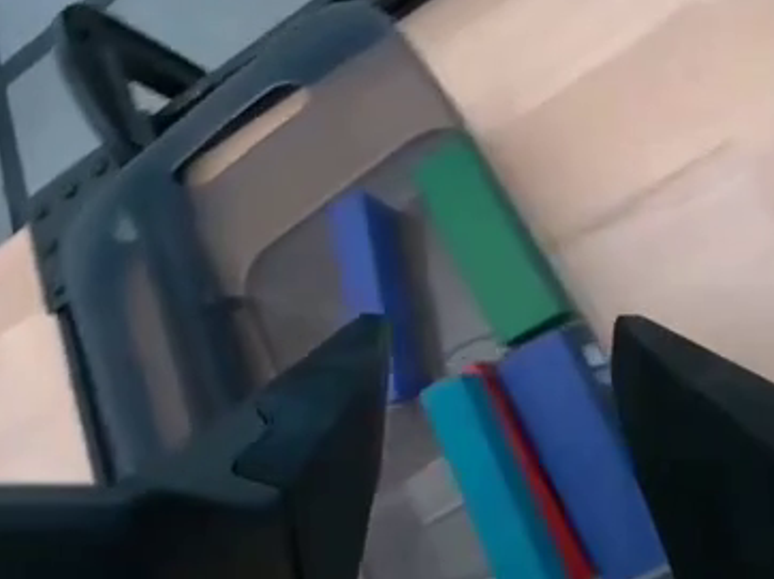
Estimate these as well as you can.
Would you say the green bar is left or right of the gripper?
right
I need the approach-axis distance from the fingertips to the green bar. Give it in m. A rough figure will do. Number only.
0.11
